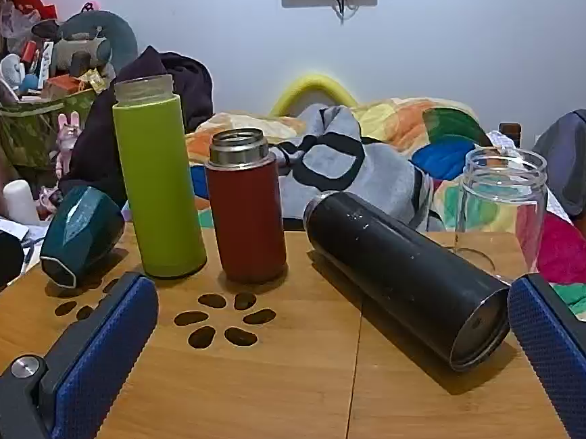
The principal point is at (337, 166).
[request] Determine the vector, in metres, from the camera's origin to the red flask, with components along x right, y down, z forward.
[reply] (-0.067, 0.005, 0.321)
[request] where is the green bottle relative to the camera? answer as x, y, z in metres, using x right, y down, z forward.
[reply] (-0.148, -0.030, 0.322)
[request] Identify the black tumbler cup and give its position relative to the camera as x, y, z in metres, using the axes x right, y down, z forward.
[reply] (0.074, 0.085, 0.231)
